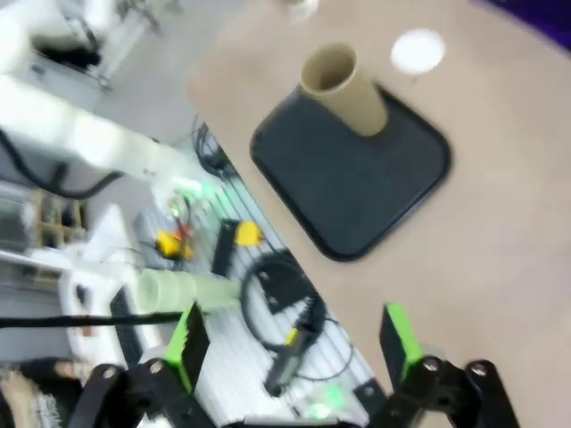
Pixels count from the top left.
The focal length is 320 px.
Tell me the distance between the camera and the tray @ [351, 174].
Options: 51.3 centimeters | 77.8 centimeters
51.3 centimeters
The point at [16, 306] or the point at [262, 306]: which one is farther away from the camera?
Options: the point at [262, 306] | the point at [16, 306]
the point at [16, 306]
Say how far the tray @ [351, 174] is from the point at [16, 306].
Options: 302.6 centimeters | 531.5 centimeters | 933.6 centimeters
302.6 centimeters
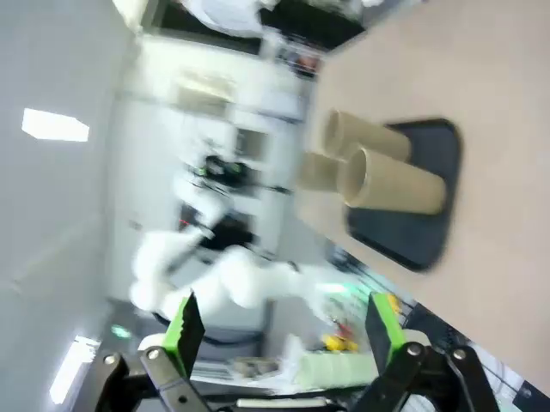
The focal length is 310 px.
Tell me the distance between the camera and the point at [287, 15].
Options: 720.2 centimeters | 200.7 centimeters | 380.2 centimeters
200.7 centimeters
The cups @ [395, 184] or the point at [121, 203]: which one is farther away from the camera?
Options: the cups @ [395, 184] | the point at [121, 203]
the point at [121, 203]
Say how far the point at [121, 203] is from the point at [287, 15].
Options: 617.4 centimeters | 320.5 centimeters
320.5 centimeters
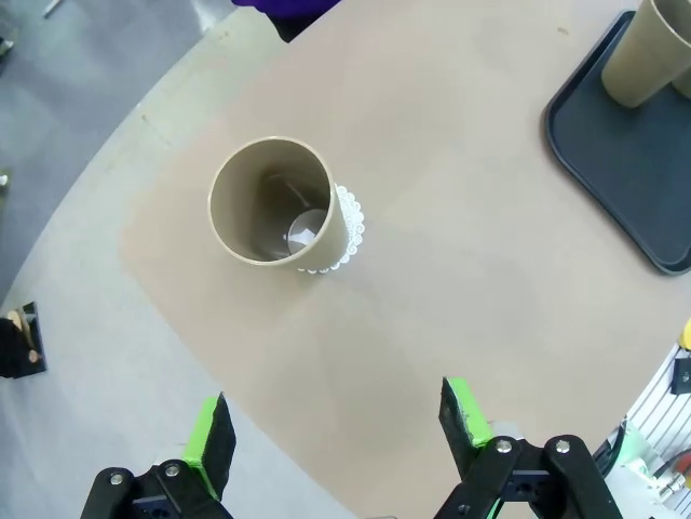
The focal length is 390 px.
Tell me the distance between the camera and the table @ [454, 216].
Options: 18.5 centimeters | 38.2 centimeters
38.2 centimeters
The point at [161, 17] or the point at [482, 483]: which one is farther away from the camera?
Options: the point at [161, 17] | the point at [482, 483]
the point at [161, 17]
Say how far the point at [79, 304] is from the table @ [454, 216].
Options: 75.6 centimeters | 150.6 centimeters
150.6 centimeters
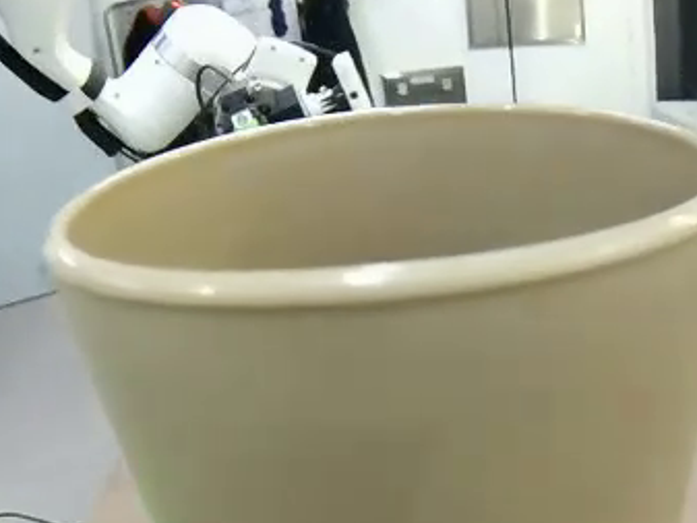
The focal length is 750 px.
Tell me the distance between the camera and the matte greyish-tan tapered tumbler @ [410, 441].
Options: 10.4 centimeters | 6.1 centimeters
6.1 centimeters
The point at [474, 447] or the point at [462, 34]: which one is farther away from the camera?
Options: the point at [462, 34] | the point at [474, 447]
the point at [462, 34]
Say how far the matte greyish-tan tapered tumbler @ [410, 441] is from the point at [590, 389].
1.6 centimeters
